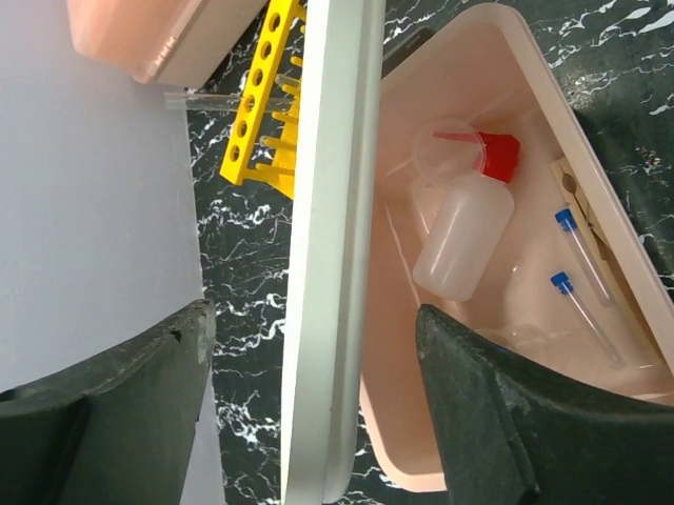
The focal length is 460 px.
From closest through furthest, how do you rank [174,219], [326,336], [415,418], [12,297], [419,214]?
[326,336] → [415,418] → [419,214] → [12,297] → [174,219]

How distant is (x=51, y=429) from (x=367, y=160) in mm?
94

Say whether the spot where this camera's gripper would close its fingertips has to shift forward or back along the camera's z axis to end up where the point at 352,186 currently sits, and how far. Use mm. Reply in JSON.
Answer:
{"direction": "back", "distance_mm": 27}

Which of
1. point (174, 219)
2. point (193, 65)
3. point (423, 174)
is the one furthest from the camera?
point (174, 219)

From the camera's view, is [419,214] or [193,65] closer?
[419,214]

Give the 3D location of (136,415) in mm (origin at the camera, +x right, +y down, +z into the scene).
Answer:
(-39, 32, 87)

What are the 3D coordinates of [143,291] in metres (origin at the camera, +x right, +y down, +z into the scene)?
(-0.306, 0.062, 0.709)

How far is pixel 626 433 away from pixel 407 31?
1.744ft

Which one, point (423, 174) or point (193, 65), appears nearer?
point (423, 174)

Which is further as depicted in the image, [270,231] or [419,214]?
[270,231]

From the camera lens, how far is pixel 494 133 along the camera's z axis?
0.414 metres

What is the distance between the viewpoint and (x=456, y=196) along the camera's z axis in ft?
1.330

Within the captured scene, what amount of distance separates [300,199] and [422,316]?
53 millimetres

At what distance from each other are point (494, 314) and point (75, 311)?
0.559 metres

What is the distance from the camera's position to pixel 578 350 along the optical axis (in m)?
0.380

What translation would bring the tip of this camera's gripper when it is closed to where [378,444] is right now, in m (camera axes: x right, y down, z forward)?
(0.039, 0.125, 0.192)

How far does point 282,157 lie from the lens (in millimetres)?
610

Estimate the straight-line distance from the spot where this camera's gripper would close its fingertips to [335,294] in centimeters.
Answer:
3.3

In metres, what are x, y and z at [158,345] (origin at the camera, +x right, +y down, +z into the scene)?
(-0.040, 0.021, 0.100)

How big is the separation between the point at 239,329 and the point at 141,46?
1.464 feet

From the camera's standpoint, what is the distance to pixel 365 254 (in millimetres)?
124

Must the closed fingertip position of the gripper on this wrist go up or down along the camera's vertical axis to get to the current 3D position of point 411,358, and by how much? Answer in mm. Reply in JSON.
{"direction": "down", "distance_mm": 74}

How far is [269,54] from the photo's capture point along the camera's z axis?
21.44 inches

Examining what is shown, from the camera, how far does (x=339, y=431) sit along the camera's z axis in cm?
11.8

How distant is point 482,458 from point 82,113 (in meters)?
0.791

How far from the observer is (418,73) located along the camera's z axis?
1.107 ft

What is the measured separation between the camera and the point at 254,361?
679 millimetres
